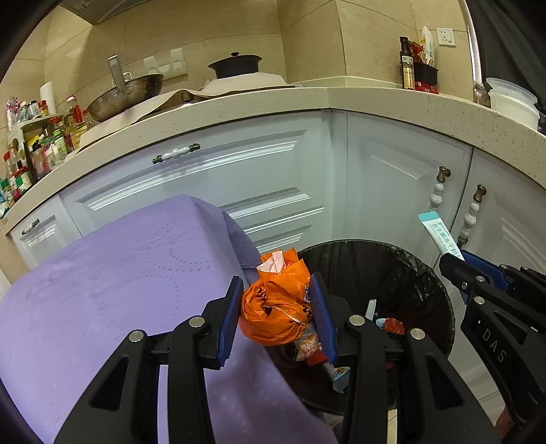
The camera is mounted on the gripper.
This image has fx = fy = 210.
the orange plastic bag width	3 cm
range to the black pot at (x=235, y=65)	54 cm
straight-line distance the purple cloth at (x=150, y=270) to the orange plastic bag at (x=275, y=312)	19 cm
